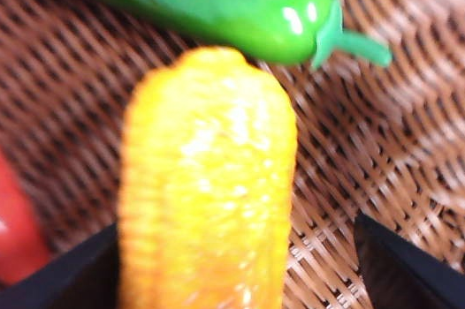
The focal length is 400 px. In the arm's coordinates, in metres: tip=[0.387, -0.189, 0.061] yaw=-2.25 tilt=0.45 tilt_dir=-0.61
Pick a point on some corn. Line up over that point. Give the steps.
Corn: pixel (207, 200)
Going straight down, the gripper lands at: (247, 226)
Offset right in the picture ≈ -0.008 m
Offset up in the picture ≈ 0.010 m
Picture right, in the arm's axes = (cos(yaw), sin(yaw)) = (cos(-2.25), sin(-2.25)) = (-0.628, -0.778)
Picture up, in the arm's axes = (-sin(yaw), cos(yaw)) = (0.778, -0.628)
Move = offset right · picture right + offset up · picture up = -0.008 · (-0.628, -0.778) + 0.010 · (0.778, -0.628) = (0.013, 0.000) m
New position = tip + move = (0.387, -0.189) + (0.013, 0.000) = (0.400, -0.189) m
Length of the move = √(0.013² + 0.000²) = 0.013 m
Lined up before the move (within 0.02 m)? 0.013 < 0.02, so yes
